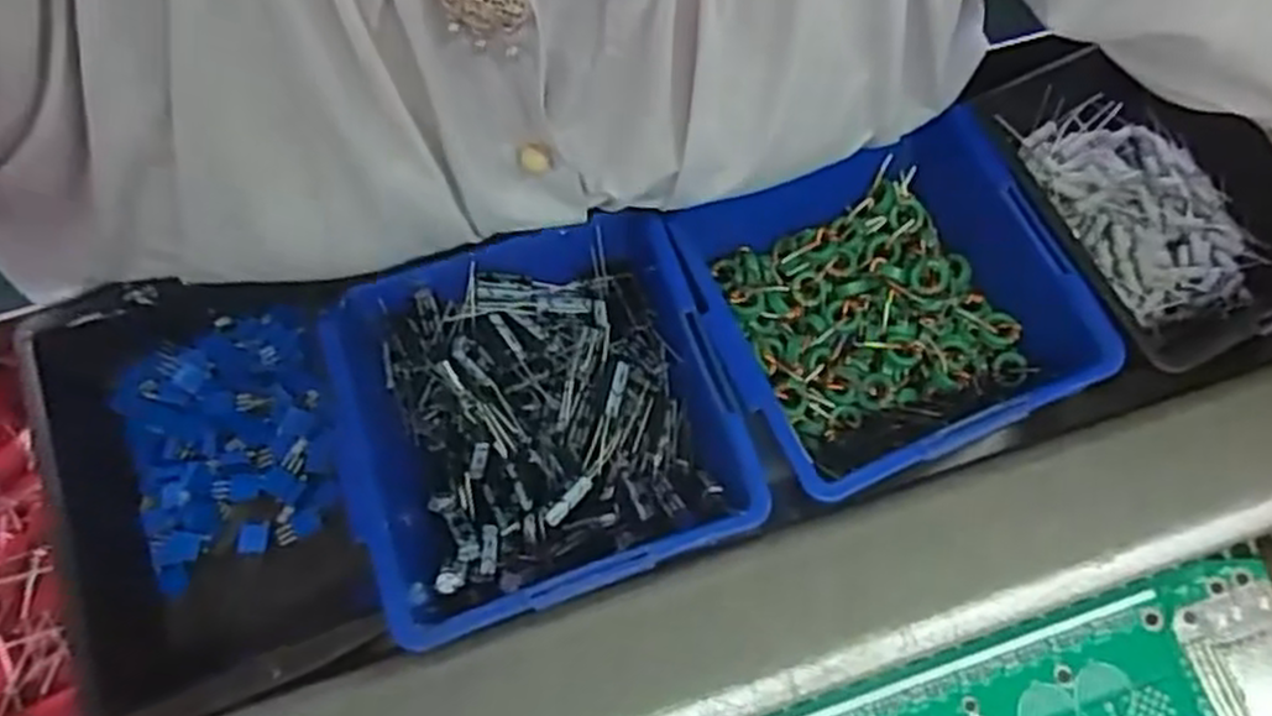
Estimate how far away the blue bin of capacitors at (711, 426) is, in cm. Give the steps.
Opposite edges: (341, 489), (710, 363)
Real size ≈ 13.2 cm
Size in the image = √((710 - 341)² + (489 - 363)²) = 390 px
Focal length ≈ 940 px
Distance from the camera = focal length · real size / size in the image = 940 · 13.2 / 390 = 31.8 cm
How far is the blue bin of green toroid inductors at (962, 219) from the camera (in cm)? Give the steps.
Opposite edges: (729, 376), (1045, 227)
Real size ≈ 12.6 cm
Size in the image = √((1045 - 729)² + (376 - 227)²) = 349 px
Distance from the camera = focal length · real size / size in the image = 940 · 12.6 / 349 = 33.9 cm
